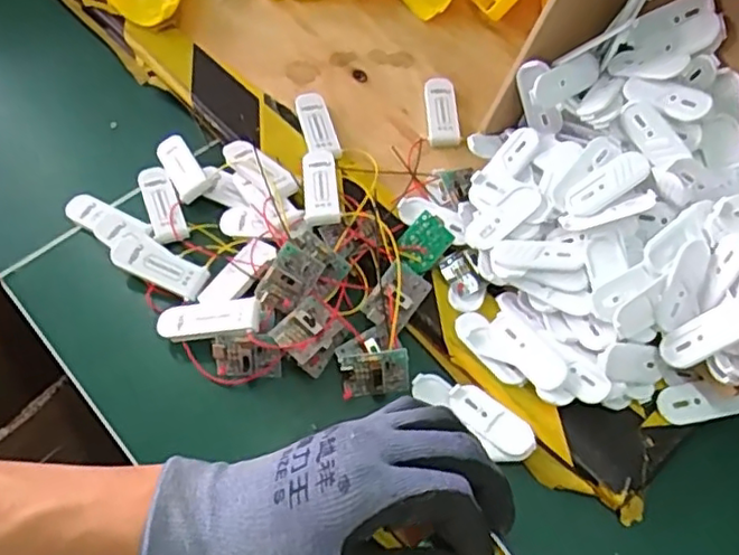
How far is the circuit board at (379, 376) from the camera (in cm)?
37.4
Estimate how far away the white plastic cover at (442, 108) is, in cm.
45.9
